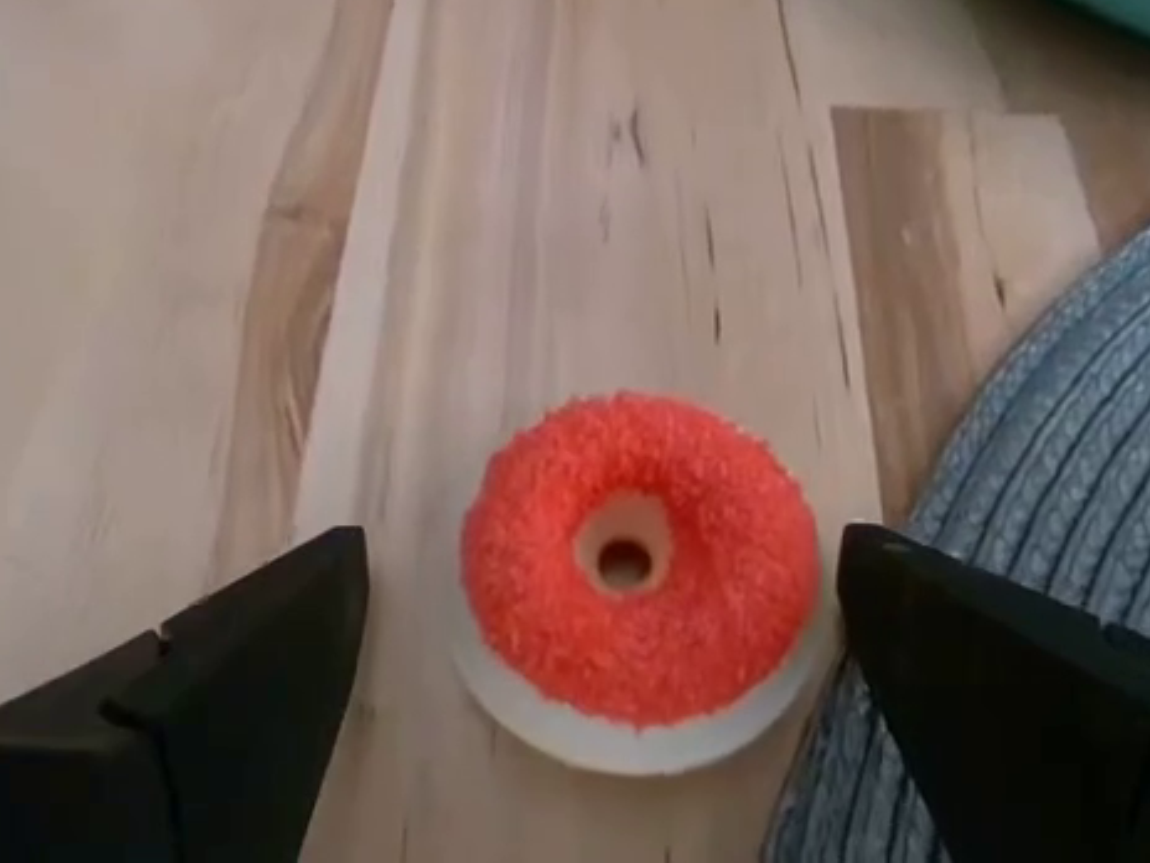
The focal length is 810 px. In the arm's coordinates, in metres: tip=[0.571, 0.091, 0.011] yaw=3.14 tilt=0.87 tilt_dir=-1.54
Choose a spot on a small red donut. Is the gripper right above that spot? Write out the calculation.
Small red donut: pixel (633, 479)
Spot straight below the gripper: (610, 556)
Error right in the picture ≈ 0.002 m
Error up in the picture ≈ 0.007 m
Picture right, in the arm's axes = (cos(yaw), sin(yaw)) = (cos(3.14), sin(3.14)) = (-1.000, 0.002)
Picture up, in the arm's axes = (-sin(yaw), cos(yaw)) = (-0.002, -1.000)
Move = error right × picture right + error up × picture up = 0.002 × (-1.000, 0.002) + 0.007 × (-0.002, -1.000) = (-0.002, -0.007) m
Target = tip + move = (0.571, 0.091) + (-0.002, -0.007) = (0.569, 0.084) m
Length of the move = √((-0.002)² + (-0.007)²) = 0.007 m
Lined up (within 0.02 m)? 0.007 < 0.02, so yes
